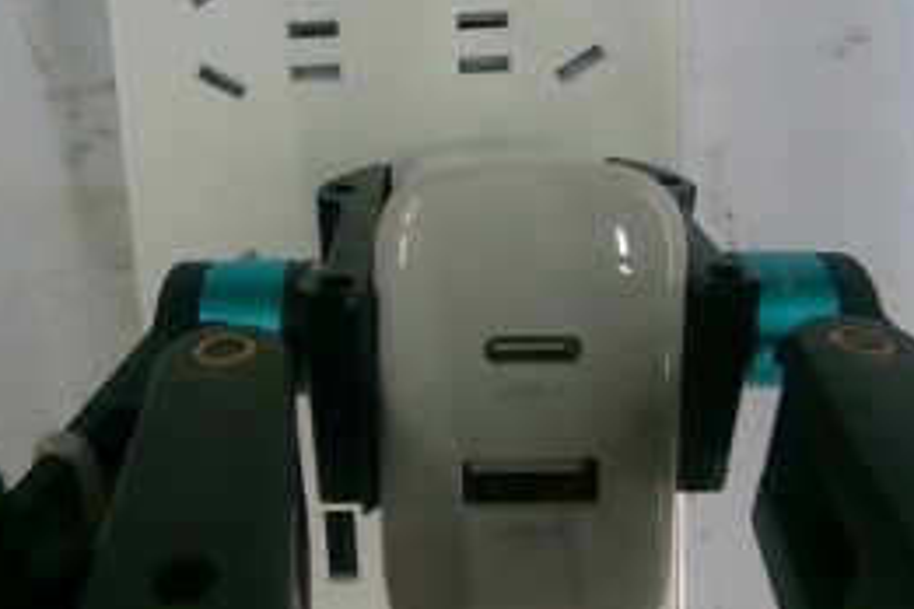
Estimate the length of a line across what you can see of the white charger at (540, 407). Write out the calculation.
True span ≈ 3.3 cm
Opposite edges: (383, 407), (677, 407)
Span in pixels = 677 − 383 = 294 px
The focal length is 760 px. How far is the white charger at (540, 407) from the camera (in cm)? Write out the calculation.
Distance = focal length × true span ÷ span in pixels = 760 × 3.3 ÷ 294 = 8.5 cm
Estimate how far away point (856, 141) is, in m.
0.143
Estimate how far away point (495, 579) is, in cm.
8.9
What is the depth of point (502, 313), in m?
0.083
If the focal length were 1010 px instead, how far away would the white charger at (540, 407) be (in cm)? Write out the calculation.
Distance = focal length × true span ÷ span in pixels = 1010 × 3.3 ÷ 294 = 11.3 cm
